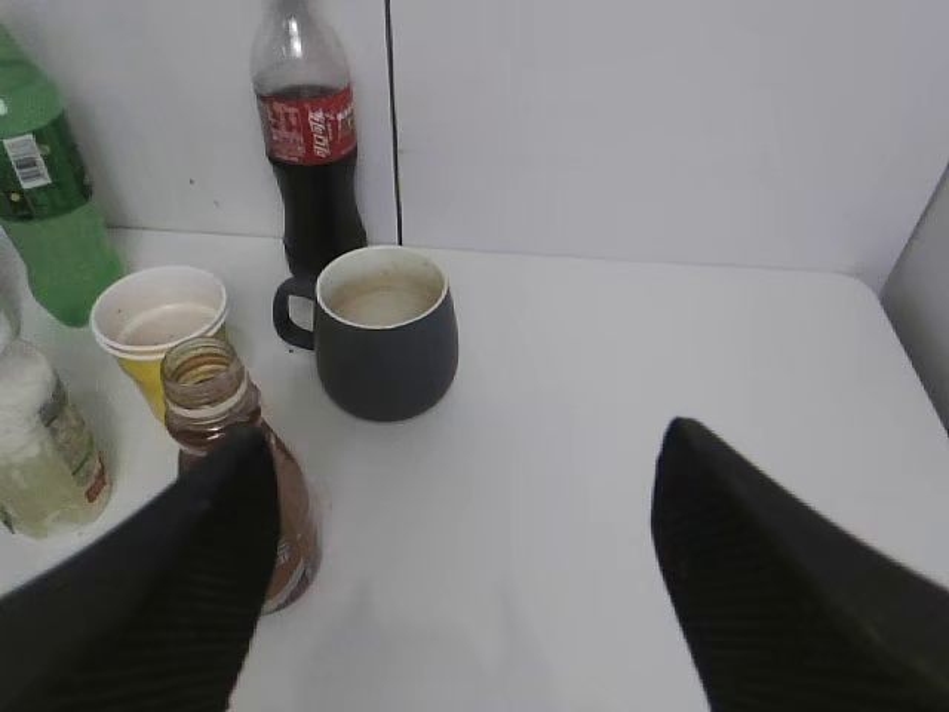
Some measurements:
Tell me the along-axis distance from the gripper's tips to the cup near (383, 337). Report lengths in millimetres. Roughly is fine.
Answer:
~262 millimetres.
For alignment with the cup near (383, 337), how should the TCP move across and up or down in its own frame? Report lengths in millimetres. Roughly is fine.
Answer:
Left by 43 millimetres; down by 95 millimetres.
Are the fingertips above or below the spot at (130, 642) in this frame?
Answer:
Above.
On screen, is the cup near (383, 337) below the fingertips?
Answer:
No.
